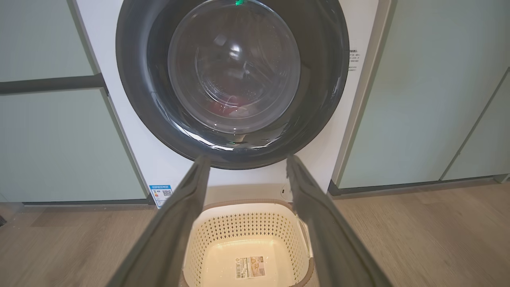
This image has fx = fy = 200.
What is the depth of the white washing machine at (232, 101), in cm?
49.4
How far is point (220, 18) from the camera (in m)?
0.39
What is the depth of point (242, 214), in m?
0.58
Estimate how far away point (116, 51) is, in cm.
37.6
